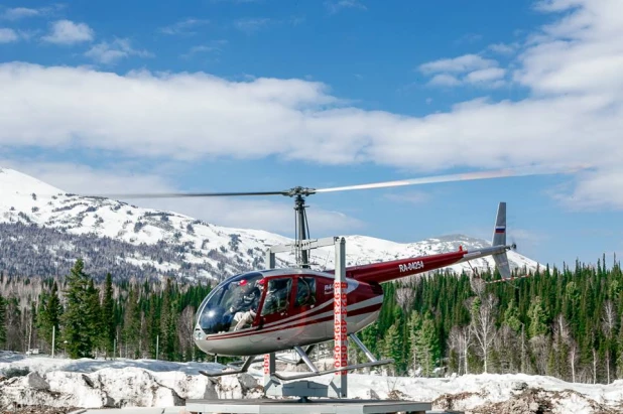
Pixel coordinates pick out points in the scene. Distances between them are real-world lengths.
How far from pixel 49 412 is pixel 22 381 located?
3009 mm

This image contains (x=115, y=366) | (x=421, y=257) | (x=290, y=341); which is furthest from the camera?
(x=115, y=366)

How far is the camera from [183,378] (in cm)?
2636

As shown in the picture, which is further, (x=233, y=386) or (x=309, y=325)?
(x=233, y=386)

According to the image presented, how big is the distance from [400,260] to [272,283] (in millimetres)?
5265

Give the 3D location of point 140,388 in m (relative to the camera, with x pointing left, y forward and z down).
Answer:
(5.21, 25.06, 5.53)

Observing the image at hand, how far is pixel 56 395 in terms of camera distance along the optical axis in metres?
24.0

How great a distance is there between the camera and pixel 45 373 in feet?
84.5

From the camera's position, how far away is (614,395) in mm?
28656

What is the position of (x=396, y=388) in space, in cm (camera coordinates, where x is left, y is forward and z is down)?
(-333, 3219, 710)

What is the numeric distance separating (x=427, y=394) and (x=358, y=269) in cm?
1070

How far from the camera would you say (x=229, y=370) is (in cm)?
2105

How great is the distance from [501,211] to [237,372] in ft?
40.6

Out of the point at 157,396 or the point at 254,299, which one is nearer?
the point at 254,299

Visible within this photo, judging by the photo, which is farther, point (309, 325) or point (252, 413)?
point (309, 325)

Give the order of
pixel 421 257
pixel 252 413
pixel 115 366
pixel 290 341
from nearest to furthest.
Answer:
pixel 252 413
pixel 290 341
pixel 421 257
pixel 115 366

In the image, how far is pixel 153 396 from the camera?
25.1 metres

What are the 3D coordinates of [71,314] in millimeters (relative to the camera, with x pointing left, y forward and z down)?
(19855, 67938, 8908)

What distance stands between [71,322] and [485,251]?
50.1 meters

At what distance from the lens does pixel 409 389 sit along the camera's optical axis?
3100 centimetres

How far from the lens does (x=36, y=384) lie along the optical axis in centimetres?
2423

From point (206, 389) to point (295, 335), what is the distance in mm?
7330

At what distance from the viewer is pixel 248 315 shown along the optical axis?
1889 cm
